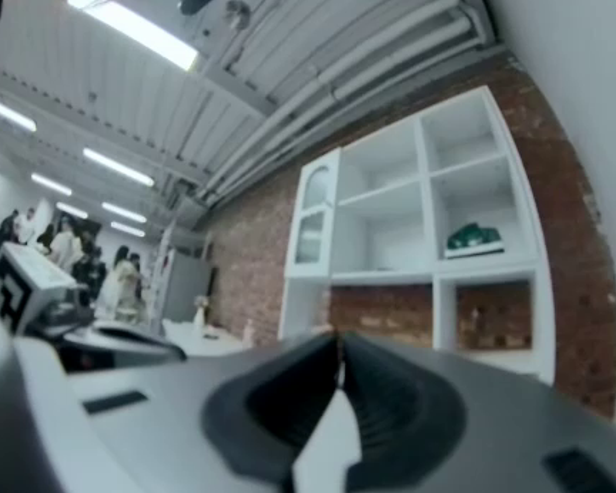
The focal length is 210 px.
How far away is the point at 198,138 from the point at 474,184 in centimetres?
313.3

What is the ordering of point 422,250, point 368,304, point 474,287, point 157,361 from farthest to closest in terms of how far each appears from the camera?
point 368,304 > point 422,250 > point 474,287 > point 157,361

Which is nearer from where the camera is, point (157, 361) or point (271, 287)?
point (157, 361)

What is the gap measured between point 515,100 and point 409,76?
0.700 meters

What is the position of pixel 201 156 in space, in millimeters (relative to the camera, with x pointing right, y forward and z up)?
(-1641, 2980, 1335)

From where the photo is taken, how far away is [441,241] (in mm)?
592

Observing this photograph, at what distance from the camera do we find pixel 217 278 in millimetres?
2786

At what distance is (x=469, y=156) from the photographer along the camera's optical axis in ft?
2.368

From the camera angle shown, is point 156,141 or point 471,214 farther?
point 156,141

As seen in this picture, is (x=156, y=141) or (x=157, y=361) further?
(x=156, y=141)

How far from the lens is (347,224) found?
95.7cm

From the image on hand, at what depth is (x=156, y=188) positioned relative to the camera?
413.4 centimetres

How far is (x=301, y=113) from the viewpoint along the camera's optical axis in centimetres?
167.8

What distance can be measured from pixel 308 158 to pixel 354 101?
67.7cm

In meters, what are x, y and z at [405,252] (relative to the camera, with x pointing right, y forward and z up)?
(0.424, 0.875, -0.032)

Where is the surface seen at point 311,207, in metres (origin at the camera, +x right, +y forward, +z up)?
(0.016, 1.074, 0.198)

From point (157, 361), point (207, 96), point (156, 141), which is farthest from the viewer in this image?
point (156, 141)

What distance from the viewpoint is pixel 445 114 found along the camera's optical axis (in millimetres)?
645

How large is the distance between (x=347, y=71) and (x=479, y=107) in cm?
104.5

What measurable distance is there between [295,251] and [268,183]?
1.604m

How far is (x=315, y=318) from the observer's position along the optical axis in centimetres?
114.4

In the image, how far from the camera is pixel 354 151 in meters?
0.995

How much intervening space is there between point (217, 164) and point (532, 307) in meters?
3.748
